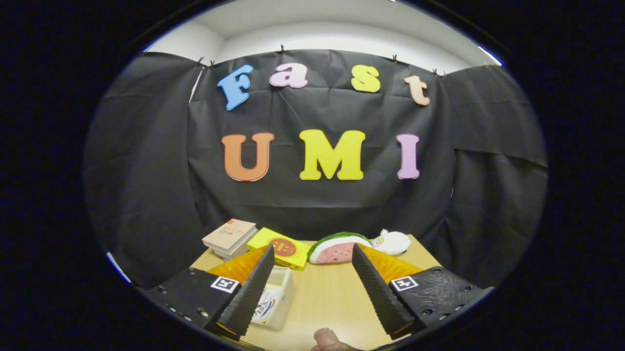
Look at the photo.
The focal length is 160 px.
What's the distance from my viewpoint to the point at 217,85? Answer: 72.5 centimetres
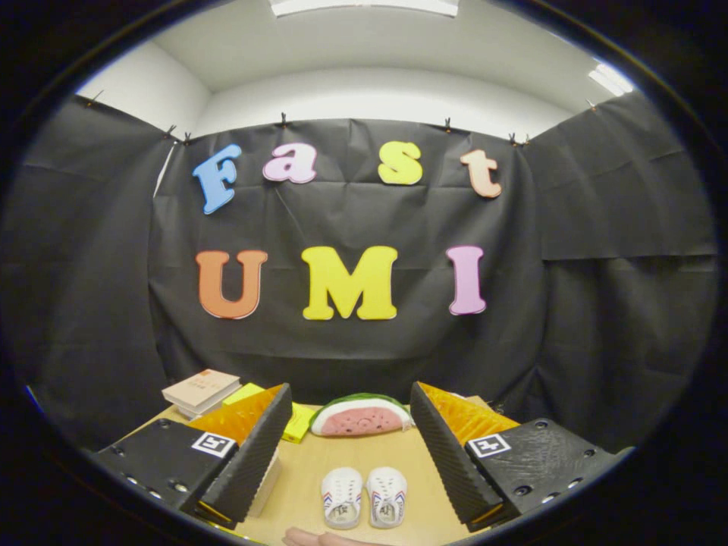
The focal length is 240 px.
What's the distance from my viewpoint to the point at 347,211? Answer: 88.9 centimetres
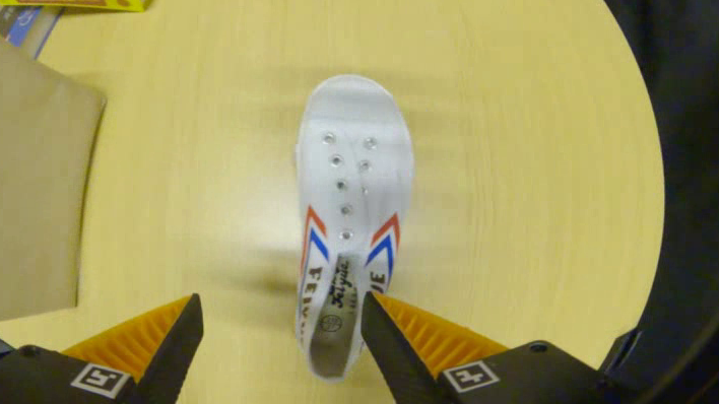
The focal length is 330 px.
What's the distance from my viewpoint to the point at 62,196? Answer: 19.9 centimetres
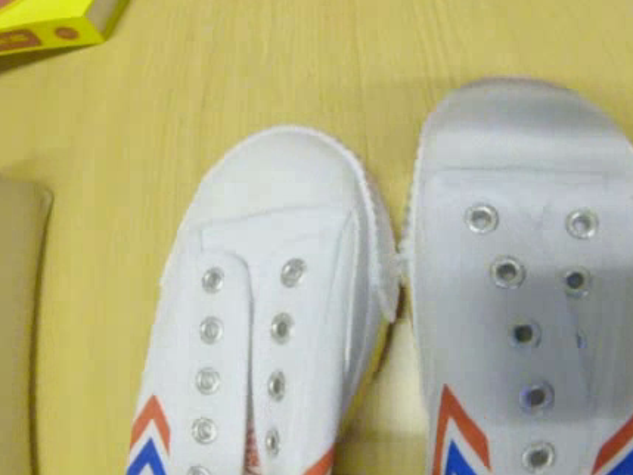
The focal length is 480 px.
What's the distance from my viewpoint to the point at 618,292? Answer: 10.4 centimetres
